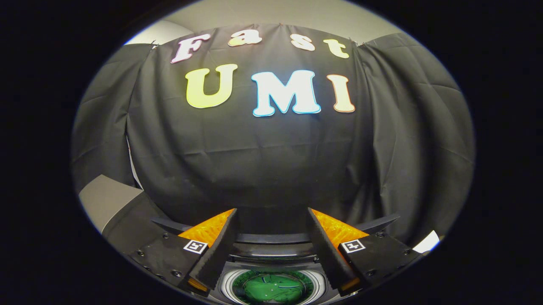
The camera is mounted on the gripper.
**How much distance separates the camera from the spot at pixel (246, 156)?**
73.4 centimetres

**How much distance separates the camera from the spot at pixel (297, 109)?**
69.3 centimetres

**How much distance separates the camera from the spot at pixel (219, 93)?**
65.7 centimetres

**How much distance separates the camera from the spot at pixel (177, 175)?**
71.6 centimetres

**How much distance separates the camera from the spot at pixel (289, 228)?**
87.9 centimetres

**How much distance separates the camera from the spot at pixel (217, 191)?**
76.8 centimetres

